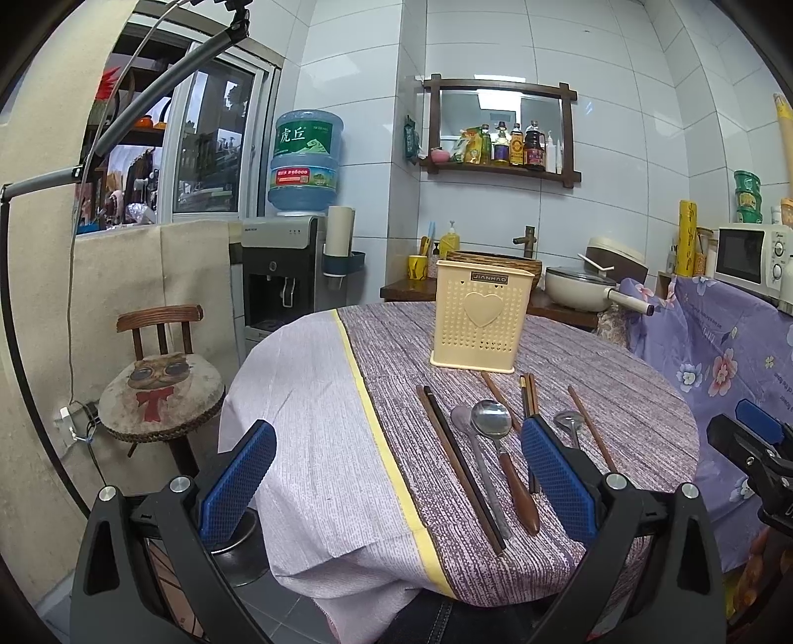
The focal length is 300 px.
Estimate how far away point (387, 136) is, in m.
0.977
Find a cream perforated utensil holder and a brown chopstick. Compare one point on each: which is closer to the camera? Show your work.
Cream perforated utensil holder: at (480, 300), depth ≈ 41.4 cm
Brown chopstick: at (590, 423), depth ≈ 29.9 cm
Compare the depths: 29.9 < 41.4
Closer: brown chopstick
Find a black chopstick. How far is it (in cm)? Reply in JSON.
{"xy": [427, 392], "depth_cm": 36.9}
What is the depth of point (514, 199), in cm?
125.2
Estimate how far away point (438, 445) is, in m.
0.279
